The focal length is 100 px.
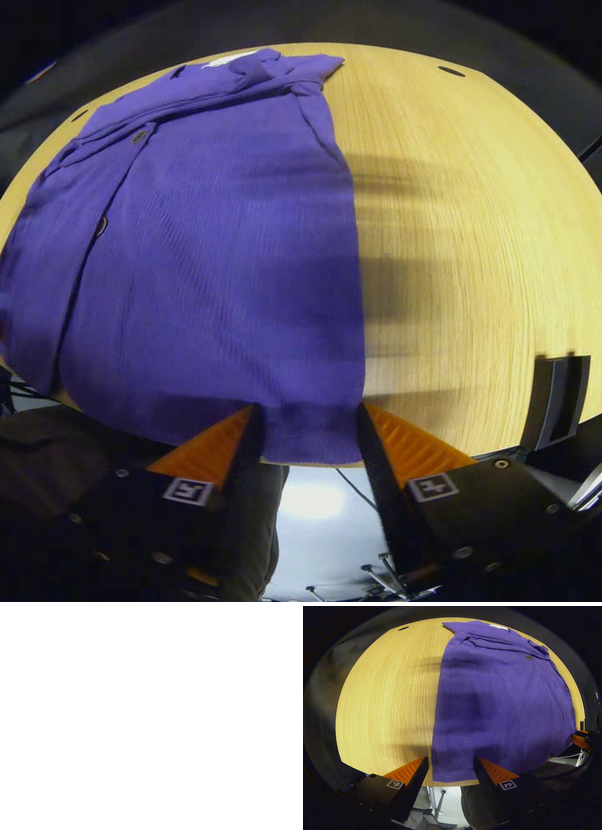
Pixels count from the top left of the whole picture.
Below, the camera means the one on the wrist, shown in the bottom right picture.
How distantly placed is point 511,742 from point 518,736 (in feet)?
0.060

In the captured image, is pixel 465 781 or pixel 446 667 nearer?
pixel 465 781

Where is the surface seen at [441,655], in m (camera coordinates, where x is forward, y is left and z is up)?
(0.168, 0.021, 0.146)

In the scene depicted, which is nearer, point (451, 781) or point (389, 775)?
point (389, 775)

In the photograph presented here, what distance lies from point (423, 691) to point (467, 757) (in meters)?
0.136

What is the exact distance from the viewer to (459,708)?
150 mm

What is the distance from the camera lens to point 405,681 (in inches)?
6.23

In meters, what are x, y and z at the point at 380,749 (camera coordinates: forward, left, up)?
(0.140, 0.131, -0.064)

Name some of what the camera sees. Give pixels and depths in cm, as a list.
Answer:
- garment [501,699]: 14.9 cm
- table [383,699]: 15.3 cm

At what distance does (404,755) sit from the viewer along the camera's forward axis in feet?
0.460

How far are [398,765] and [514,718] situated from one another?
0.724 feet

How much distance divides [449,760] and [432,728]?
6.0 centimetres

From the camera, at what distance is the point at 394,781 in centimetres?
5.9

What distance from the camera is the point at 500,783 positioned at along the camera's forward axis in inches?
2.40

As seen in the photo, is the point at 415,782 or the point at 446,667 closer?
the point at 415,782

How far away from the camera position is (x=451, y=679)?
0.521 ft

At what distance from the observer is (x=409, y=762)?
0.139 m

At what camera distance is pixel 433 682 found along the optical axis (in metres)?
0.158
